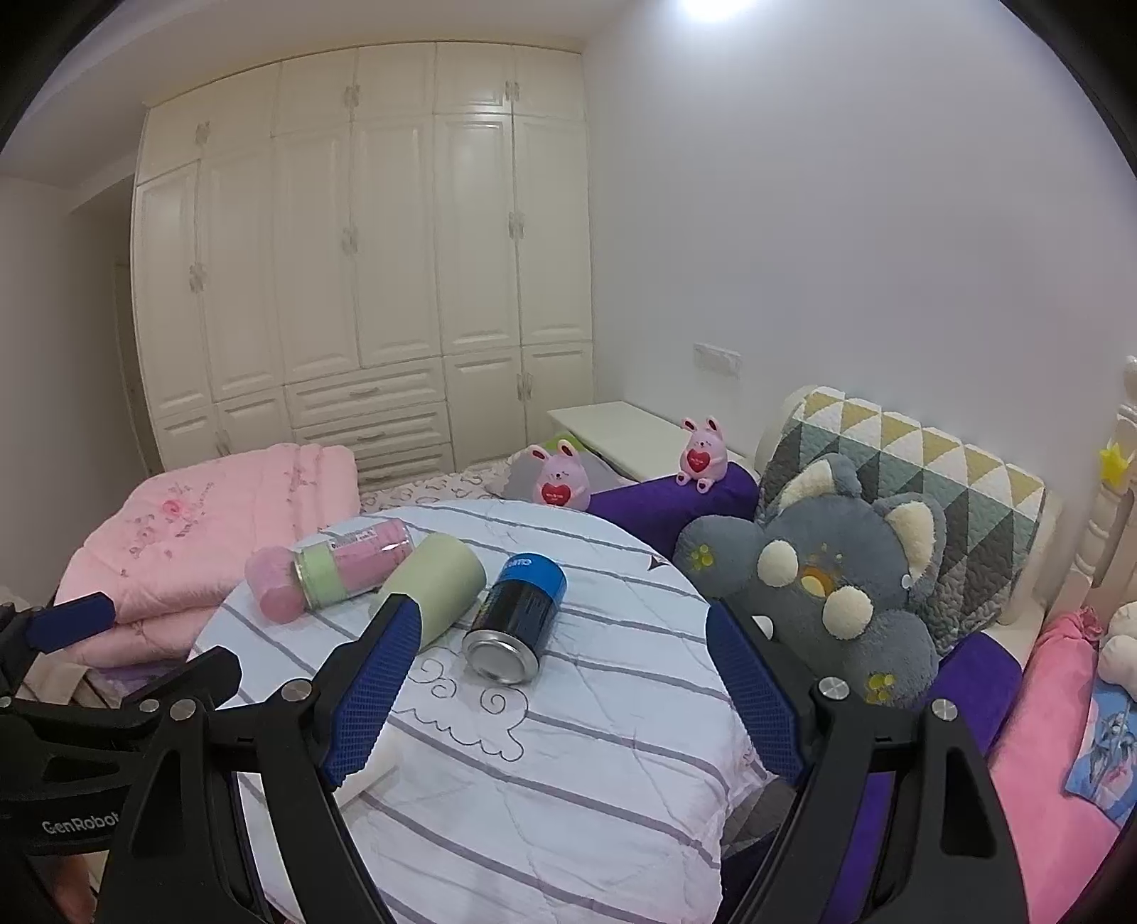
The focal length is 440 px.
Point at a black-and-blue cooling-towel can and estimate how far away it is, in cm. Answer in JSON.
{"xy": [503, 646], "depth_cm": 31.2}
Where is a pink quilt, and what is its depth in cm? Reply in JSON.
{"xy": [239, 505], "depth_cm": 99.4}
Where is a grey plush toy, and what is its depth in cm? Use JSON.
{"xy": [831, 569], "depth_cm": 66.1}
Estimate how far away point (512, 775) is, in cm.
25.4
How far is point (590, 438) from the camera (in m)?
1.57
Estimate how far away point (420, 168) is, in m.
1.55
